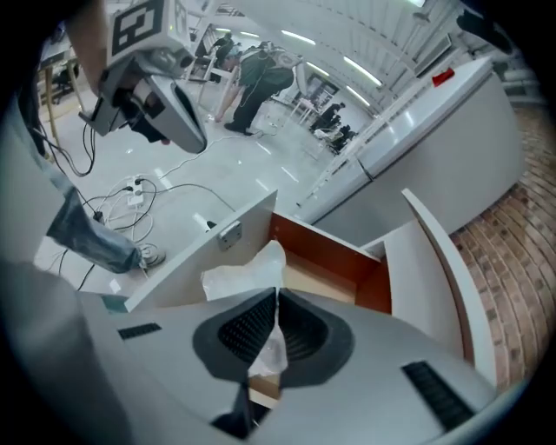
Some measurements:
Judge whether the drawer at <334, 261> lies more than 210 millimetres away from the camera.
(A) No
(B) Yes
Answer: (B) Yes
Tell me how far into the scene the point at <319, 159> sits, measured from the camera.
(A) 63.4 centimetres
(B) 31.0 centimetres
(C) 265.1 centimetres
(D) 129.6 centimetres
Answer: (C) 265.1 centimetres
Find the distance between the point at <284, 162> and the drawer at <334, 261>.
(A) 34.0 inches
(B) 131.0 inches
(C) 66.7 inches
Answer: (C) 66.7 inches
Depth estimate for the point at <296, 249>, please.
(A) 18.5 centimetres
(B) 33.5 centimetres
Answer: (B) 33.5 centimetres
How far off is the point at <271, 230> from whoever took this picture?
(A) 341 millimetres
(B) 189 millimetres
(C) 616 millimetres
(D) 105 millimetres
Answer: (A) 341 millimetres
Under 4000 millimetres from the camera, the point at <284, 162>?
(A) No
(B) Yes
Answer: (B) Yes
